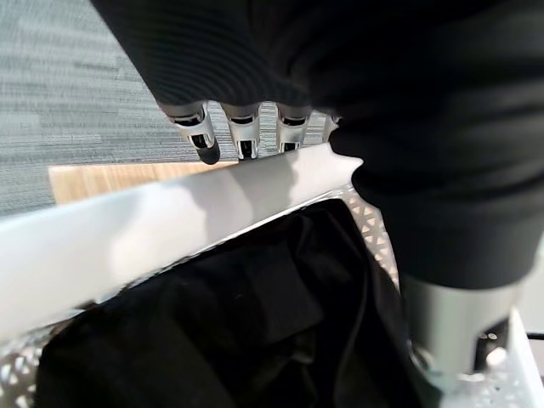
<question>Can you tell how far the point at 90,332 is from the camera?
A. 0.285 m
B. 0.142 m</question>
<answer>B.</answer>
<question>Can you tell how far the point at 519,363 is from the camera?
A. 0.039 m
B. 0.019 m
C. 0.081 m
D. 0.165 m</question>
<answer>D.</answer>
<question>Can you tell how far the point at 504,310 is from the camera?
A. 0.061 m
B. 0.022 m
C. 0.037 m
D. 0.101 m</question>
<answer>A.</answer>
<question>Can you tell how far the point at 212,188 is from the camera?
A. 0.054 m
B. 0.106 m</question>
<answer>B.</answer>
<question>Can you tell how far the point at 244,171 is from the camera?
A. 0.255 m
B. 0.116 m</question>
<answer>B.</answer>
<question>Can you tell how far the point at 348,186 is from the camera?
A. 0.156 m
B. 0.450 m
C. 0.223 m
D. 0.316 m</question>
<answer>A.</answer>
